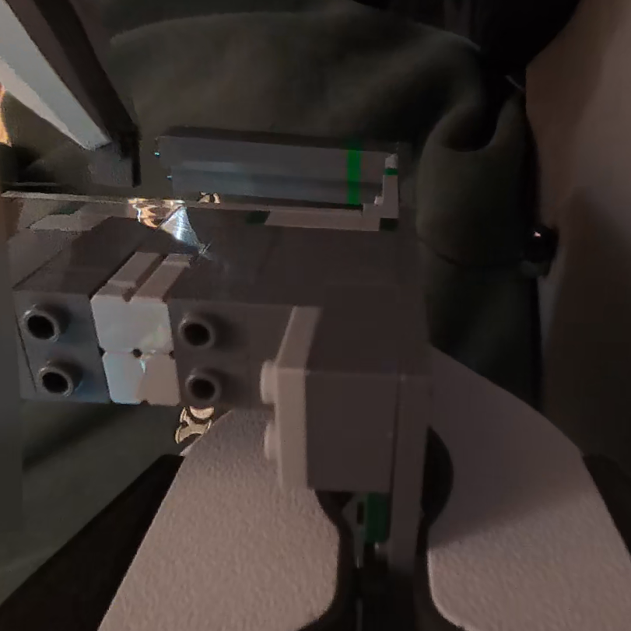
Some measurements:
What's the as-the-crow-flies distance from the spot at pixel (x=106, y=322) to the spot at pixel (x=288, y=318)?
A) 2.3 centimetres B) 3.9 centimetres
A)
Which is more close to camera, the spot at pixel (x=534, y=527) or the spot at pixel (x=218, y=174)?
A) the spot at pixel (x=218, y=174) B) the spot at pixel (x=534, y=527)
B)
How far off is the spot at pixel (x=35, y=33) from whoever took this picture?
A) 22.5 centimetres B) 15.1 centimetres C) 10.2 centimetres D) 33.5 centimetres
B)
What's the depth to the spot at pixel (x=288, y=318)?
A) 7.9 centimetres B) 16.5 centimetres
A)
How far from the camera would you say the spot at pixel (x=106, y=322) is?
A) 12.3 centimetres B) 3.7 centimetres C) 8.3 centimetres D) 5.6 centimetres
C)
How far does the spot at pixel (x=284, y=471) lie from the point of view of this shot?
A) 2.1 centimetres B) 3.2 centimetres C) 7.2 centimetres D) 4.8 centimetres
C)
